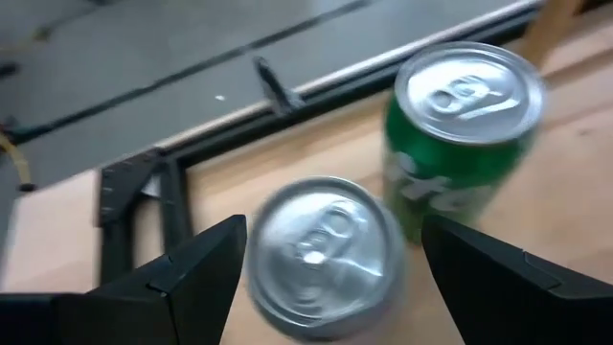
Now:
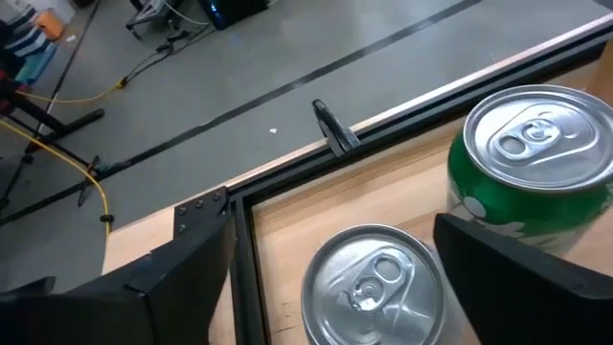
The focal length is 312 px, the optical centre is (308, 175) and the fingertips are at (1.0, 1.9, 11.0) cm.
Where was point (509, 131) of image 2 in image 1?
[441, 87]
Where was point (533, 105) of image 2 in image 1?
[464, 63]
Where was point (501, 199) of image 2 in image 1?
[431, 154]
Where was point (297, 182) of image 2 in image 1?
[237, 143]
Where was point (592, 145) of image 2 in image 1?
[511, 100]
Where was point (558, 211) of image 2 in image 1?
[480, 165]
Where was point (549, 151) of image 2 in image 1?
[475, 106]
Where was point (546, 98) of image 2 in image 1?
[476, 56]
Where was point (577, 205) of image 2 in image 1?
[495, 159]
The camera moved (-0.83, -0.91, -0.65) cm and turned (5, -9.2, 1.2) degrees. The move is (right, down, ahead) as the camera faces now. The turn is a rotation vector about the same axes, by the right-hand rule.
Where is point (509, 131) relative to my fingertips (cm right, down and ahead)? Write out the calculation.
Same point in image 1: (441, 87)
Lens distortion: small
With the camera's turn undone = (441, 87) rotated by (-5, 9.2, -1.2) degrees = (500, 106)
Disparity in y = 106 - 131 = -25 px
Pixels from centre = 106 - 175 = -69 px
Depth = (focal length · move down - pixels from centre · move ahead) / disparity = (312 · (-0.91) - (-69) · (-0.65)) / (-25) = (-283.92 - 44.85) / (-25) = -328.77 / (-25) = 13.2 cm
Right of the camera = (x - centre x) · depth / focal length = (509 - 308) · 13.2 / 312 = 8.5 cm
Down from the camera = (y - centre y) · depth / focal length = (131 - 175) · 13.2 / 312 = -1.9 cm
Offset = (right, down, depth) - fingertips = (8.5, -1.9, 13.2) - (1.0, 1.9, 11.0) = (7.5, -3.8, 2.2) cm
If I closed now, would that point be between the fingertips? no
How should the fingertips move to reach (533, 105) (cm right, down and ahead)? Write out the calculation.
Same point in image 1: (464, 63)
Lens distortion: small
With the camera's turn undone = (464, 63) rotated by (-5, 9.2, -1.2) degrees = (524, 80)
Disparity in y = 80 - 105 = -25 px
Pixels from centre = 80 - 175 = -95 px
Depth = (focal length · move down - pixels from centre · move ahead) / disparity = (312 · (-0.91) - (-95) · (-0.65)) / (-25) = (-283.92 - 61.75) / (-25) = -345.67 / (-25) = 13.8 cm
Right of the camera = (x - centre x) · depth / focal length = (533 - 308) · 13.8 / 312 = 10.0 cm
Down from the camera = (y - centre y) · depth / focal length = (105 - 175) · 13.8 / 312 = -3.1 cm
Offset = (right, down, depth) - fingertips = (10.0, -3.1, 13.8) - (1.0, 1.9, 11.0) = (9.0, -5.0, 2.8) cm
If I closed now, would that point be between the fingertips? no
